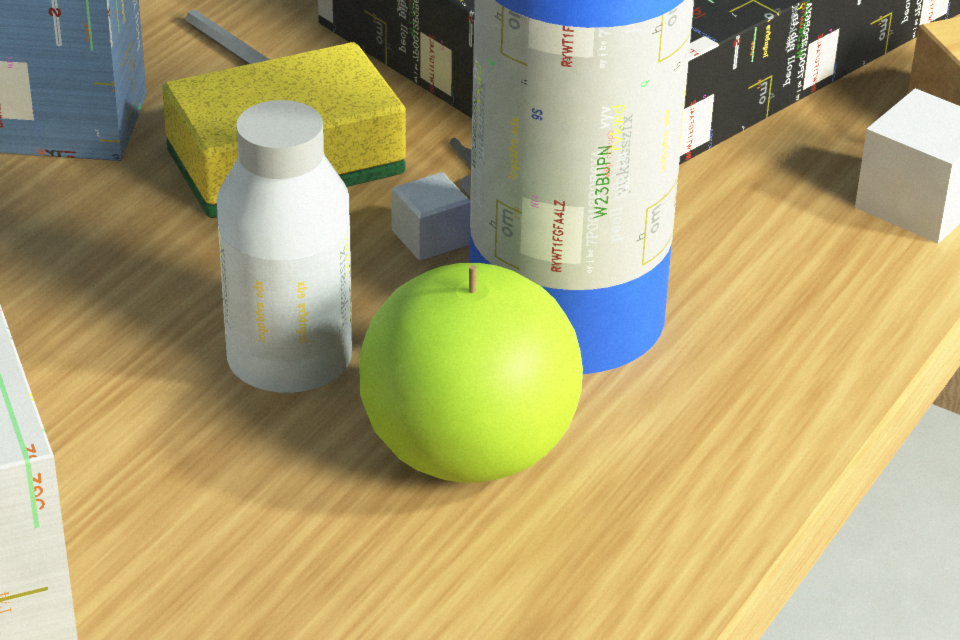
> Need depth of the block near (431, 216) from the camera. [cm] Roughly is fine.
89
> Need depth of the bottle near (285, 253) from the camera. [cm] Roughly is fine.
80
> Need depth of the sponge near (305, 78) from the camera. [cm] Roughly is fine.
94
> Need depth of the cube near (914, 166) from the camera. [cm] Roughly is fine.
91
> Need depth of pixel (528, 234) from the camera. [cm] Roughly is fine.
81
